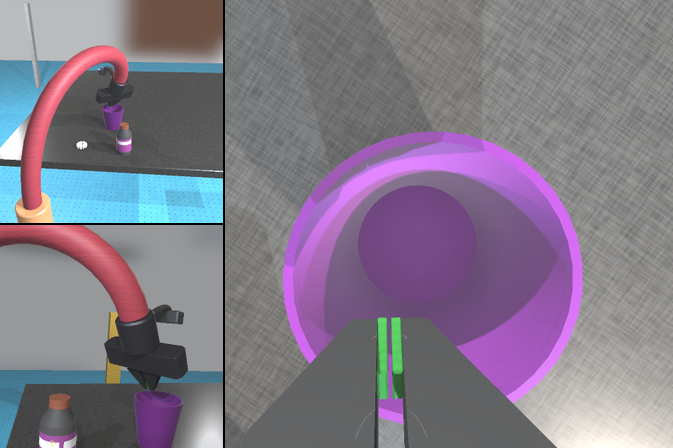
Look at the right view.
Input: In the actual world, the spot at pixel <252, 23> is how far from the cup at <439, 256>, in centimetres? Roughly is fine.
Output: 14 centimetres
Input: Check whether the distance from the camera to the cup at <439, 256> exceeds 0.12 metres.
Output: Yep
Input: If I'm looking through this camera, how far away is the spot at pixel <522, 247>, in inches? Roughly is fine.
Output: 7 inches
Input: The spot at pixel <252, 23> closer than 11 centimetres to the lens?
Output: Nope
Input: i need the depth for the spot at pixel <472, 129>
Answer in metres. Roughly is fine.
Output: 0.22 metres
